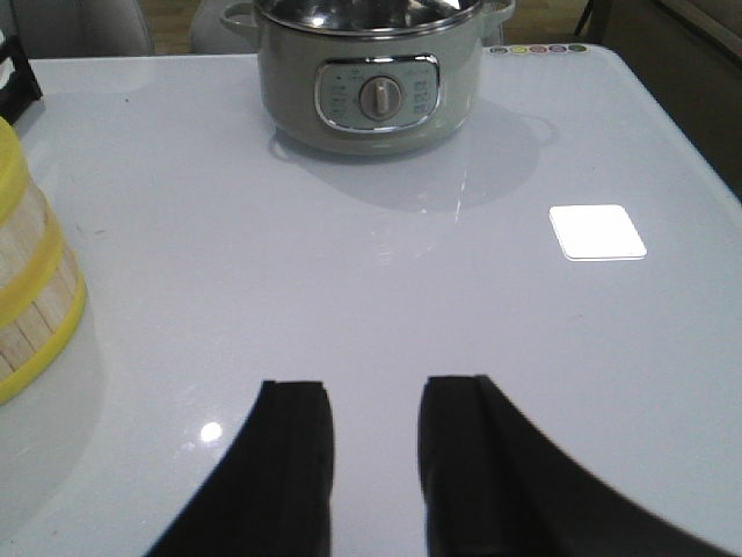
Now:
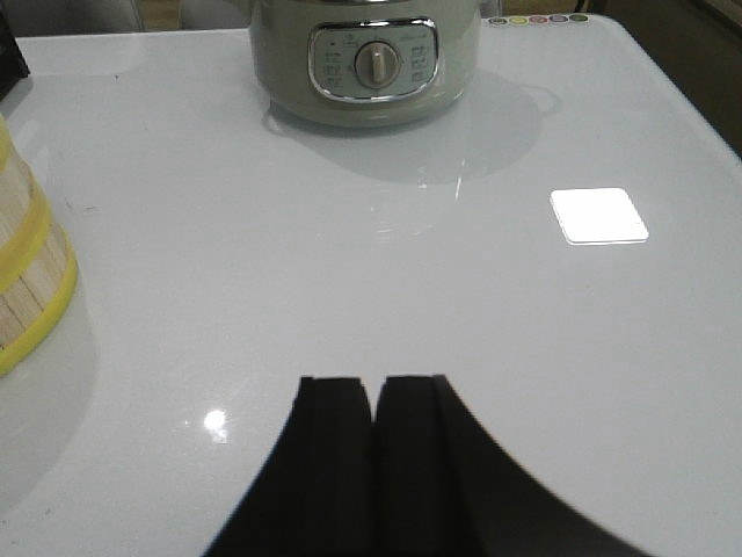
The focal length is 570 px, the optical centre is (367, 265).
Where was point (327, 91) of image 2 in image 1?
[332, 121]
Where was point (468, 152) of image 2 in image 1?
[468, 181]
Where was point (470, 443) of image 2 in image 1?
on the gripper
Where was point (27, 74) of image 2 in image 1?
[39, 97]
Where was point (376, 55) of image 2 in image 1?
[380, 89]
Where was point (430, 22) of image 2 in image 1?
[433, 58]
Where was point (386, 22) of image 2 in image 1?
[390, 58]
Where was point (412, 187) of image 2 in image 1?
[412, 215]
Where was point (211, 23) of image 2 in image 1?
[220, 47]
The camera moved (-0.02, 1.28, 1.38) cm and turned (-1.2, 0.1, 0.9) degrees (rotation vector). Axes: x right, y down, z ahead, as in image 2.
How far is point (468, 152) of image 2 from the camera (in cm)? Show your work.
Match in image 1: (468, 181)
Lens distortion: small
Without the rotation = (468, 181) rotated by (1.2, -0.1, -0.9) degrees = (466, 167)
Shift in y = 167 - 152 = 15 px
Pixels from centre = 167 - 265 = -98 px
Depth = (focal length · move down - pixels from centre · move ahead) / shift = (570 · 1.28 - (-98) · 1.38) / 15 = (729.6 - (-135.24)) / 15 = 864.84 / 15 = 57.7 cm
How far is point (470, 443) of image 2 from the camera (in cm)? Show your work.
Match in image 1: it moves with the camera, so can't triangulate
Estimated depth ≈ 9.1 cm
